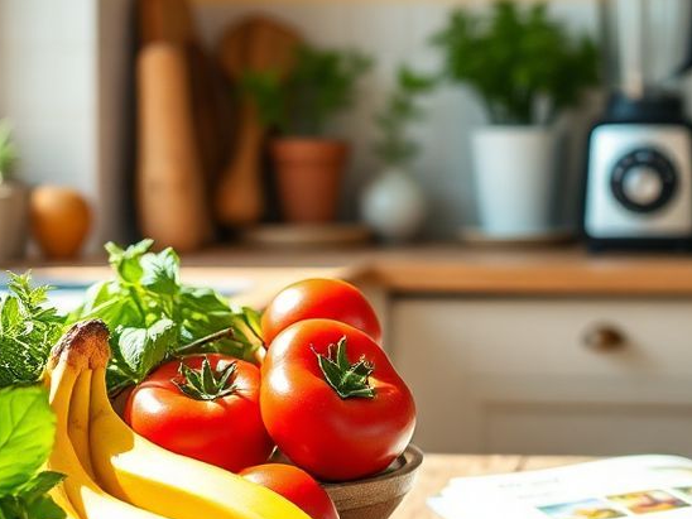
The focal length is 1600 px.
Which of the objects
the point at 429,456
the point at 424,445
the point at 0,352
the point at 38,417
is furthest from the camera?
the point at 424,445

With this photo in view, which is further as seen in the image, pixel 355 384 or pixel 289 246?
pixel 289 246

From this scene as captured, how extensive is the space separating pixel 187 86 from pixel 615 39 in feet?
2.69

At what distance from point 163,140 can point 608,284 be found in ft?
2.80

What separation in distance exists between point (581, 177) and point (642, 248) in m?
0.28

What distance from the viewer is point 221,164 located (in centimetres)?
320

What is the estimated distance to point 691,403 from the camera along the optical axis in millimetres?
2640

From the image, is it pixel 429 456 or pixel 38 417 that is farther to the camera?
pixel 429 456

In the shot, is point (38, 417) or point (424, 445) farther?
point (424, 445)

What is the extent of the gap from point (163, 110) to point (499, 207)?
2.29 feet

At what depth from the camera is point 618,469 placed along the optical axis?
1238mm

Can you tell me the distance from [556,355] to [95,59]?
958 mm

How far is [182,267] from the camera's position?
263 cm

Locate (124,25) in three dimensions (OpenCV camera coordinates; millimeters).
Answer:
(-418, -440, 2998)

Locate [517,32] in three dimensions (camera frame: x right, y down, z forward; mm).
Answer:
(331, -440, 3087)

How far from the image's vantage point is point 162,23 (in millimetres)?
2998

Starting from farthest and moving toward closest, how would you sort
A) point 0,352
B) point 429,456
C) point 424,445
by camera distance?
1. point 424,445
2. point 429,456
3. point 0,352

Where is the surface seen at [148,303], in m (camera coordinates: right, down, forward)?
(-0.12, 0.03, 1.00)

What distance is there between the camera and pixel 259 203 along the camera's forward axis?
3.14 m

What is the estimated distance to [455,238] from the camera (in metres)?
3.32

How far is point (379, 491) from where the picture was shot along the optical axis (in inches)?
37.4

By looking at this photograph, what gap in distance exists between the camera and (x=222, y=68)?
324 centimetres

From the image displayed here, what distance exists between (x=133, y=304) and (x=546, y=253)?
6.61 ft
